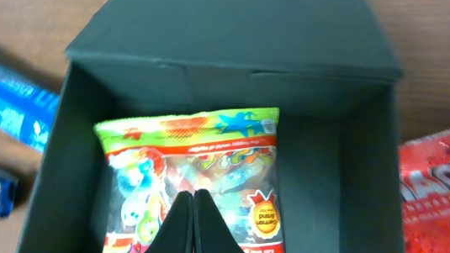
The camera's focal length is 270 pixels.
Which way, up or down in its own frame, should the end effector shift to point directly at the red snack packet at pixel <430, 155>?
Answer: down
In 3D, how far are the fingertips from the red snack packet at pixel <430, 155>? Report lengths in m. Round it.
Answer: roughly 0.19 meters
